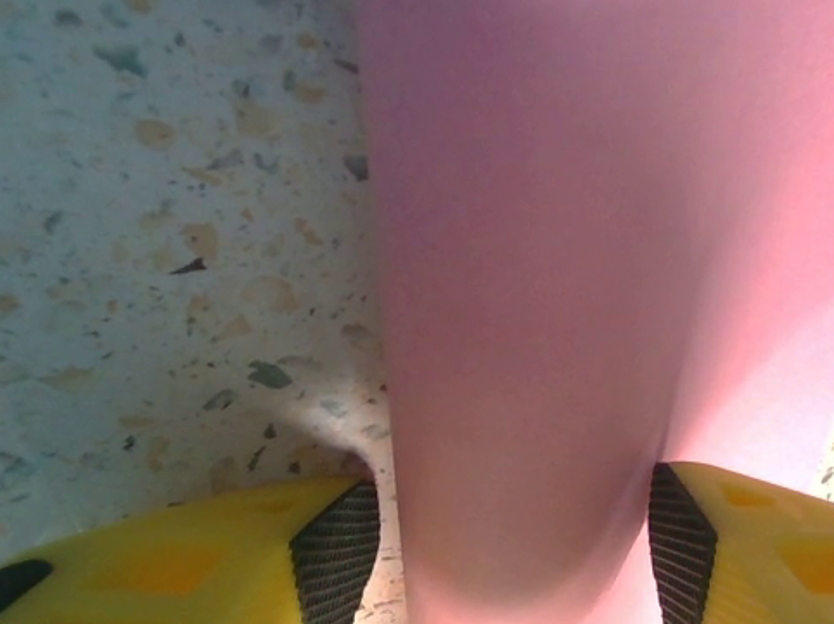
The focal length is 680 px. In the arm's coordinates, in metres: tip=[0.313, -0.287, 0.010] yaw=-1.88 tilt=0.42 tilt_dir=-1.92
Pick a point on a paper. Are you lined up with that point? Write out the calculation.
Paper: at (667, 142)
Going straight down, the gripper lands at: (502, 491)
Offset right in the picture ≈ 0.021 m
Offset up in the picture ≈ 0.048 m
Picture right, in the arm's axes = (cos(yaw), sin(yaw)) = (cos(-1.88), sin(-1.88)) = (-0.304, -0.953)
Picture up, in the arm's axes = (-sin(yaw), cos(yaw)) = (0.953, -0.304)
Move = offset right · picture right + offset up · picture up = 0.021 · (-0.304, -0.953) + 0.048 · (0.953, -0.304) = (0.039, -0.035) m
New position = tip + move = (0.313, -0.287) + (0.039, -0.035) = (0.352, -0.322) m
Distance to move = √(0.039² + (-0.035)²) = 0.052 m
Lined up (within 0.02 m)? 0.052 ≥ 0.02, so no
